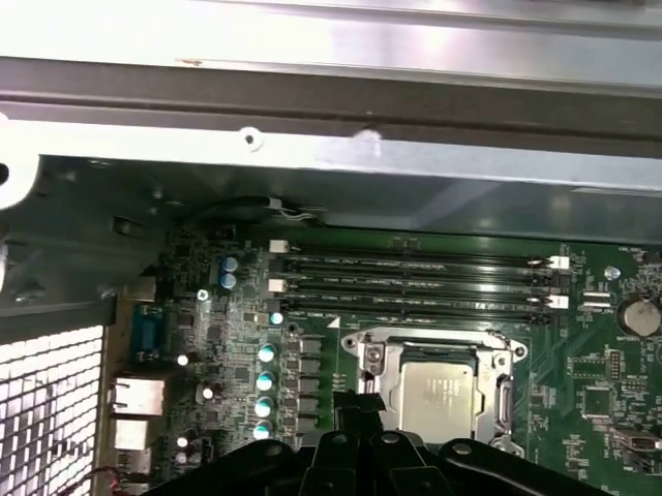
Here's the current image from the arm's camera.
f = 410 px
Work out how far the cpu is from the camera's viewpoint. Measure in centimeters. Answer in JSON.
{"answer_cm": 21.5}
